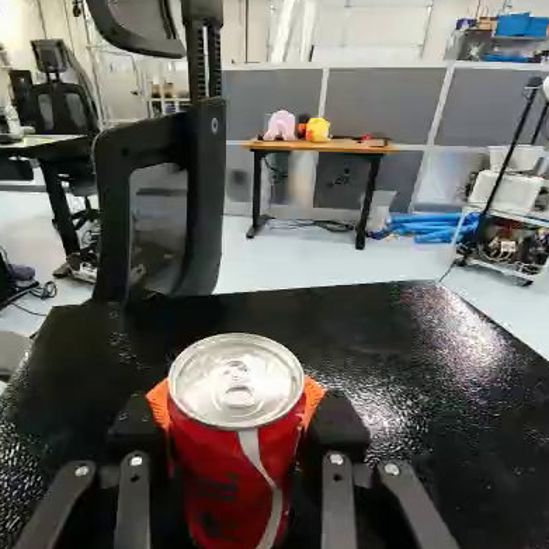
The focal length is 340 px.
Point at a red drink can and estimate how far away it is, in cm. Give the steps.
Position in the image: (235, 483)
Edge pixels: (174, 446), (295, 446)
Apparent span = 295 - 174 = 121 px
Physical span ~ 5.0 cm
Depth = focal length * physical span / apparent span = 340 * 5.0 / 121 = 14.0 cm
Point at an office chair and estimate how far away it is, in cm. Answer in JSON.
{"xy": [179, 184], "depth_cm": 53.9}
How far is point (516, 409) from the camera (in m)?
0.252
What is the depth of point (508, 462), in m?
0.217
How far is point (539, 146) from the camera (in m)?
2.086
